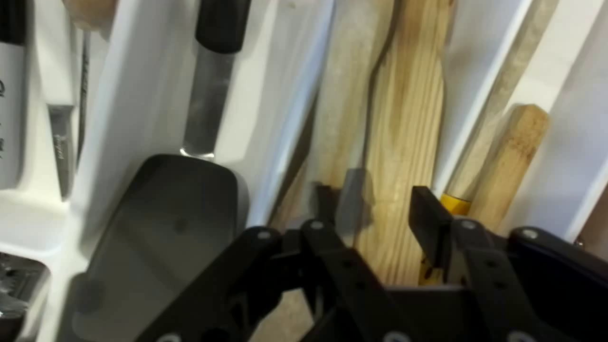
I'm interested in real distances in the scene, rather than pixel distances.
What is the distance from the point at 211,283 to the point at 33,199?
0.688 ft

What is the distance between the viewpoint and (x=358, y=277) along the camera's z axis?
9.1cm

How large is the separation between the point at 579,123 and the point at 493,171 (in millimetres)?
62

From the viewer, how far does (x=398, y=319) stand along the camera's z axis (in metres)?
0.074

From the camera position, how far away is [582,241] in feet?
0.798

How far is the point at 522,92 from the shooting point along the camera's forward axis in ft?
0.776

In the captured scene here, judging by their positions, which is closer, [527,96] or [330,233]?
[330,233]

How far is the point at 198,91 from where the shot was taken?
9.32 inches

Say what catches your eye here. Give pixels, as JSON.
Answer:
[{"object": "black turner", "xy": [166, 237]}]

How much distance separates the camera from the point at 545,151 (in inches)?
9.47

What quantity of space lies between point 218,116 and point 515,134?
20.2 cm

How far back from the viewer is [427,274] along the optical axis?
198 mm

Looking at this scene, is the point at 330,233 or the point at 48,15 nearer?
the point at 330,233

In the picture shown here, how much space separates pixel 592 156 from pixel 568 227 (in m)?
0.047

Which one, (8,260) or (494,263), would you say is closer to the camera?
(494,263)

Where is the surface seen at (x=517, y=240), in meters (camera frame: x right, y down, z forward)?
(0.071, 0.023, 0.117)

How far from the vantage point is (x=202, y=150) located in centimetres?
25.0

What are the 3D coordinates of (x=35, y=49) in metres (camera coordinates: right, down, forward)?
(-0.164, -0.075, 0.212)
